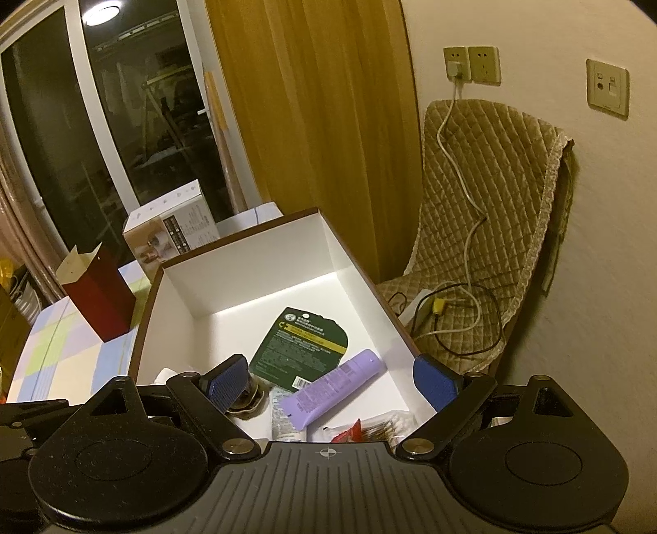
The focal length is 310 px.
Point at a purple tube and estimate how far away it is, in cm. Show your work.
Pixel: (331, 388)
Opposite edges: (325, 374), (342, 400)
Span in pixels = √((342 − 325)² + (400 − 374)²) = 31 px
Physical span ≈ 3.2 cm
Distance from the camera = focal length × physical span / span in pixels = 310 × 3.2 / 31 = 32.0 cm
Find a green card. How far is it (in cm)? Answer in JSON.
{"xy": [302, 345], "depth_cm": 35.2}
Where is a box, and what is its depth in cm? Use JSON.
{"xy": [176, 223], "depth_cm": 53.9}
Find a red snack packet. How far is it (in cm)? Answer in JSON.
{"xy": [354, 434], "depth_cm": 24.3}
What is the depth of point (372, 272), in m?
1.033
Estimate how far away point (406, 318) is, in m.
0.794
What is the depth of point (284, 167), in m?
0.726
